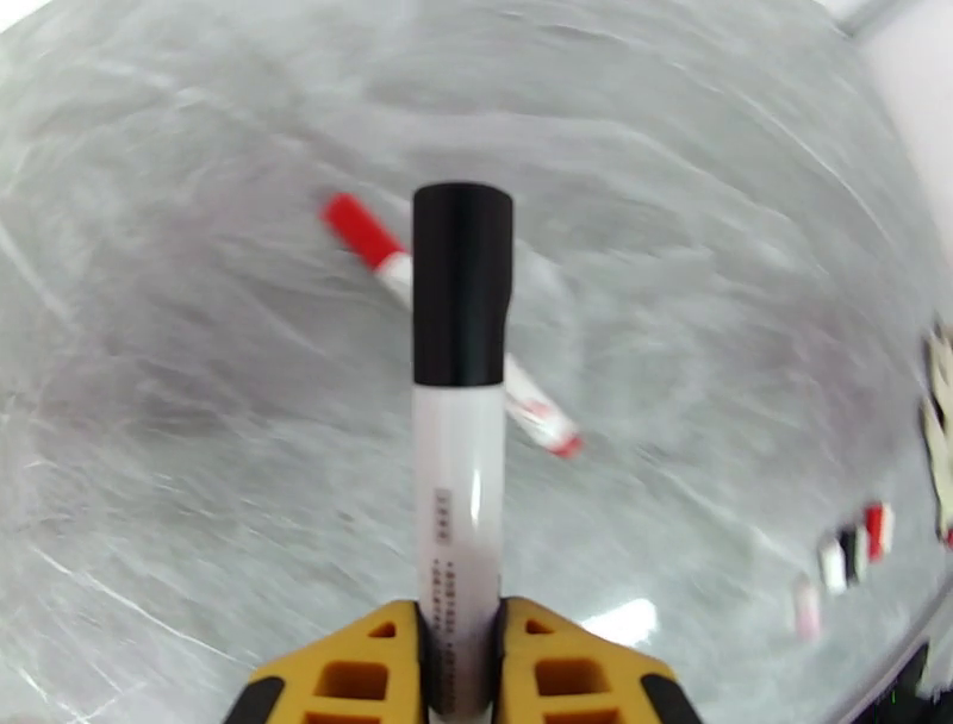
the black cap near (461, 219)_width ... 15 mm.
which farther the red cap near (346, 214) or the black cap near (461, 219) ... The red cap.
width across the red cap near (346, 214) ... 16 mm.
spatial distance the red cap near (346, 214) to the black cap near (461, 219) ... 140 mm.
